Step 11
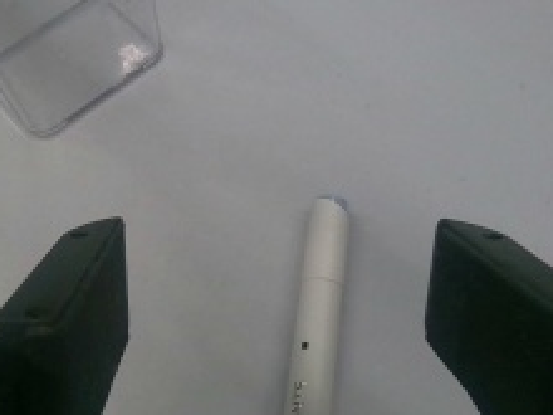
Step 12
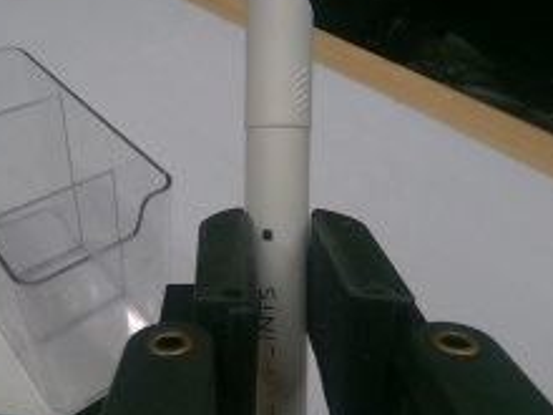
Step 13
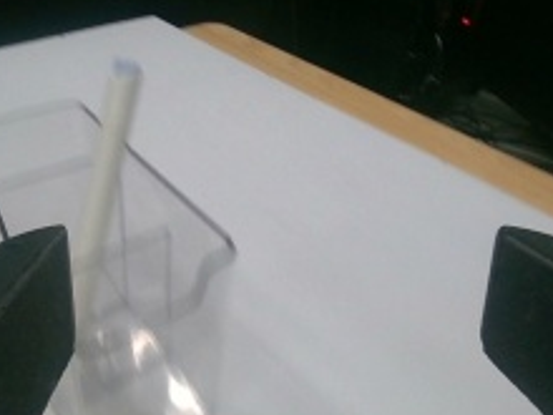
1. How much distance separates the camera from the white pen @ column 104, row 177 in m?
Approx. 0.217 m
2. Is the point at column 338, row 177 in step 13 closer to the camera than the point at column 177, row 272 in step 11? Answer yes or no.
No
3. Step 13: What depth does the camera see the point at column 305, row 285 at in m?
Approx. 0.324 m
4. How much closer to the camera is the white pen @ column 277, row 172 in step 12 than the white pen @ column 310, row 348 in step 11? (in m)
0.057 m
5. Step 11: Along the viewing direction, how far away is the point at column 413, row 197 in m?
Approx. 0.186 m
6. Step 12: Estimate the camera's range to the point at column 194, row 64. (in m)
Approx. 0.475 m
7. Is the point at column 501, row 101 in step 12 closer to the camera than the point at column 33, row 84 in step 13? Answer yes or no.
No
